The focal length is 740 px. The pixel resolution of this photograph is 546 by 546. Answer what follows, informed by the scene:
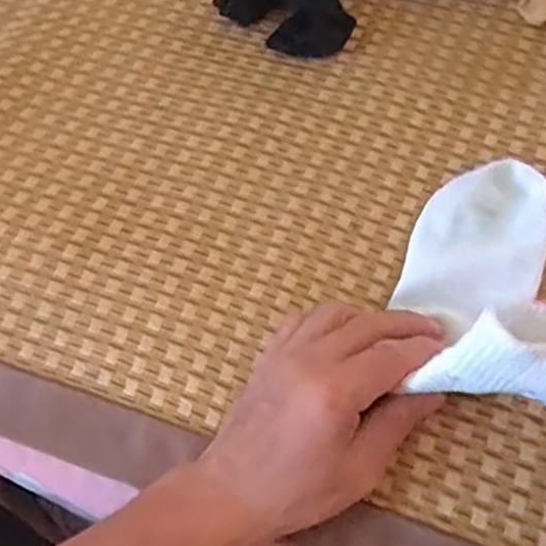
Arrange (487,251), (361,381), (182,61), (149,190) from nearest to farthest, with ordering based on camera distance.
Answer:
(361,381) < (487,251) < (149,190) < (182,61)

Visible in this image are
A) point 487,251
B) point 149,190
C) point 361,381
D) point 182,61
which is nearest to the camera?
point 361,381

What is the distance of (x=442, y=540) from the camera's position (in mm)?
413

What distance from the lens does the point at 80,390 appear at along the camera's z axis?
46.5cm

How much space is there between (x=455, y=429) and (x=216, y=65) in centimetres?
33.0

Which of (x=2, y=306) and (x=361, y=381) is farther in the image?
(x=2, y=306)

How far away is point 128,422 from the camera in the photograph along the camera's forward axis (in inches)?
18.04

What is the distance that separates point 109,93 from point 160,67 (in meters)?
0.04

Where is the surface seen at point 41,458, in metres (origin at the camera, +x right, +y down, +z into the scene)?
(-0.144, 0.115, 0.459)

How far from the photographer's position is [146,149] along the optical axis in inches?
21.42

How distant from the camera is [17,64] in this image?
23.02 inches

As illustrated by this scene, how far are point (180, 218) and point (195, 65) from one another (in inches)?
5.60

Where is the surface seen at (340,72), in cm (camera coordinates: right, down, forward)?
(5.2, -15.3, 56.2)

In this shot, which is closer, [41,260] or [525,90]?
[41,260]

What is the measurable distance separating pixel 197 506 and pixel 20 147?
311 millimetres

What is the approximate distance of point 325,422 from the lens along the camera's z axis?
37.9 centimetres

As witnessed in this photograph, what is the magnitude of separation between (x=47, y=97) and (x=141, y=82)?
0.07 metres

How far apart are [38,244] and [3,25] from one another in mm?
225

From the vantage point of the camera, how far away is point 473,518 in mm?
414

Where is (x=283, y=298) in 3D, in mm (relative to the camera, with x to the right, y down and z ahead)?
(7, 17, 479)

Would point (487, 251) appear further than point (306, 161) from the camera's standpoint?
No

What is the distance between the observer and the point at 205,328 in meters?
0.47

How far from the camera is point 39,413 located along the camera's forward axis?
46.2 cm
